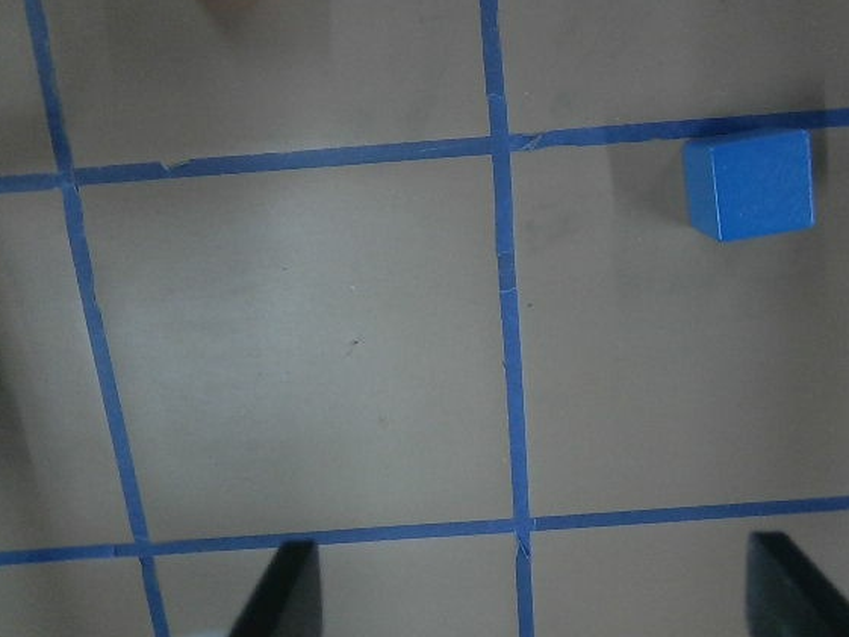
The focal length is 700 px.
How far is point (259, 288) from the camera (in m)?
0.41
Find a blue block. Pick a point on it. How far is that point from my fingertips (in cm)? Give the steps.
Where the fingertips would meet: at (528, 551), depth ≈ 16.0 cm
Blue block: at (748, 180), depth ≈ 34.4 cm
Forward = object depth − fingertip depth = 34.4 − 16.0 = 18.4 cm
Right of the fingertips ≈ 12.1 cm
Down from the fingertips ≈ -11.5 cm
Total distance = √(forward² + right² + down²) = √(18.4² + 12.1² + (-11.5)²) = 24.8 cm
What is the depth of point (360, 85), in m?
0.38
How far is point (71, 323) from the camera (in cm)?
41.5
